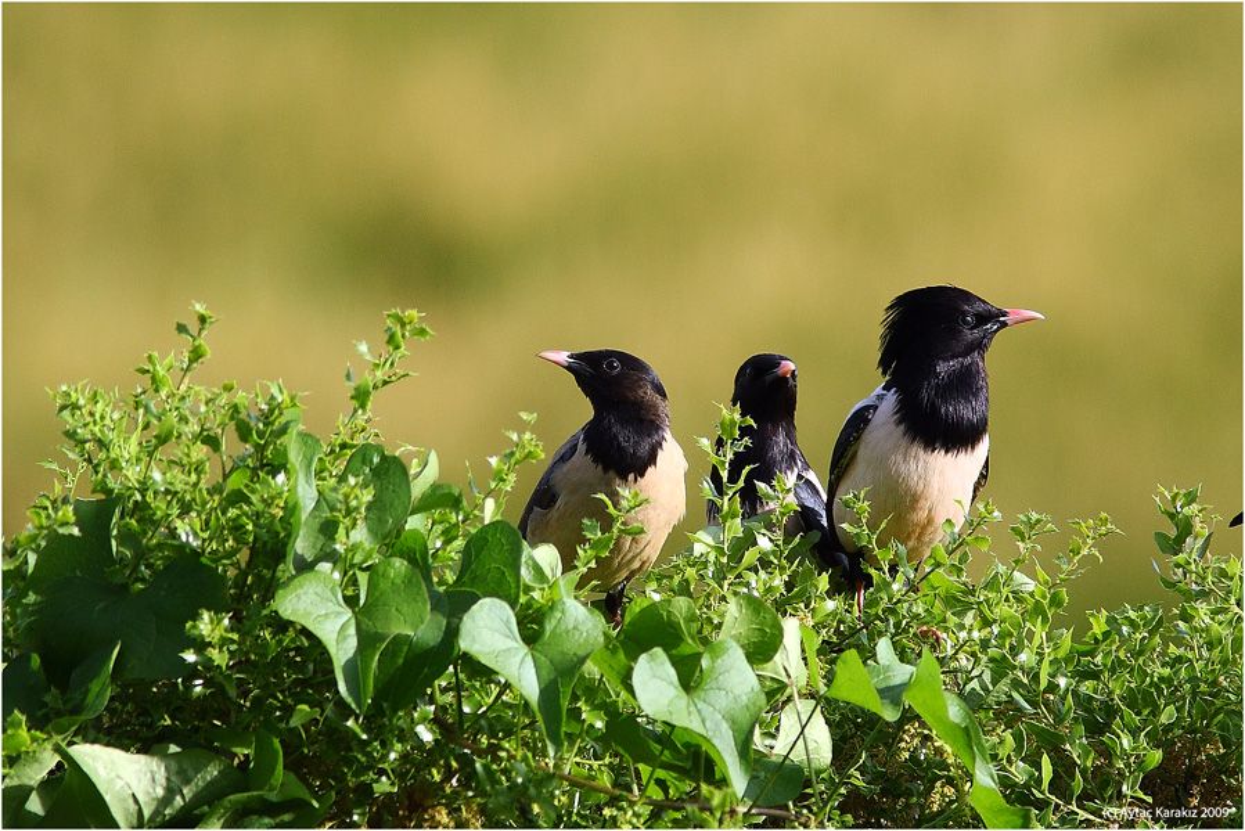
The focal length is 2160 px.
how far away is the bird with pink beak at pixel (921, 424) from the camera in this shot 75.5 centimeters
